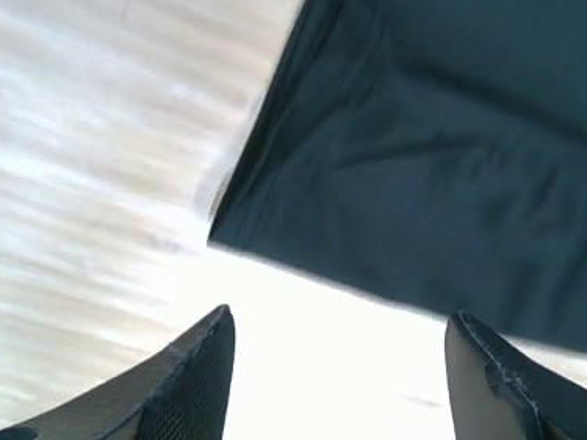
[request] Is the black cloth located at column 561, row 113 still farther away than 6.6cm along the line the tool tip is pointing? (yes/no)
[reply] Yes
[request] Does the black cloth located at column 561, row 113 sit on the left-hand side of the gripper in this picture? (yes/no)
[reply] No
